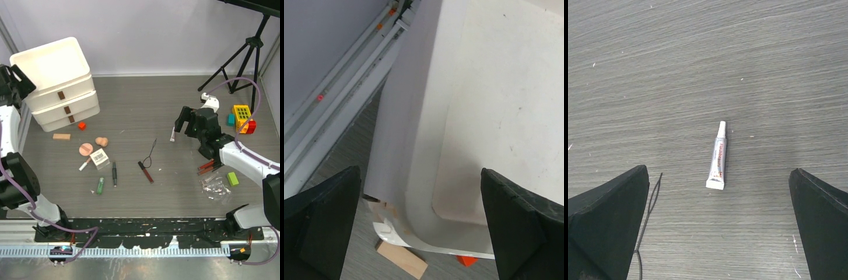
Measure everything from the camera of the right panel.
The distance from the camera to the small white tube at (717, 156) comes out to 26 cm.
